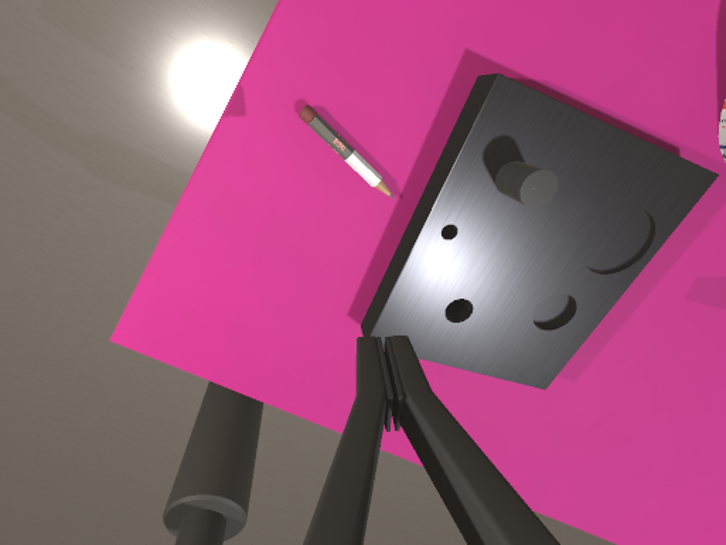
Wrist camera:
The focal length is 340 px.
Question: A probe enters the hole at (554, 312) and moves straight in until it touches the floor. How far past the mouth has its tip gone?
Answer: 0.008 meters.

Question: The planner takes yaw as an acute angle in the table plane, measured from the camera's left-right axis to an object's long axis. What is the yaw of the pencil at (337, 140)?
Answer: 45 deg.

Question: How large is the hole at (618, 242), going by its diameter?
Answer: 0.053 meters.

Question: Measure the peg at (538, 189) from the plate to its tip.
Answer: 0.028 meters.

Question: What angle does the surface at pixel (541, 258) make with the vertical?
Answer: 90 deg.

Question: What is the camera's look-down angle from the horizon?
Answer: 61 deg.

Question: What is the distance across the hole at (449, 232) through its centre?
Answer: 0.012 meters.

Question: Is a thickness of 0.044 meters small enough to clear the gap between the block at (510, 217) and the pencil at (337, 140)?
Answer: No.

